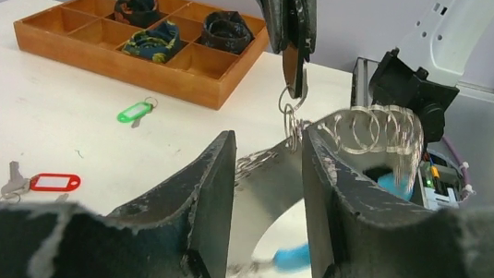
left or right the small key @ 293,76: Right
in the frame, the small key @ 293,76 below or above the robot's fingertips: Above
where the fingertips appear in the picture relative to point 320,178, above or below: Above
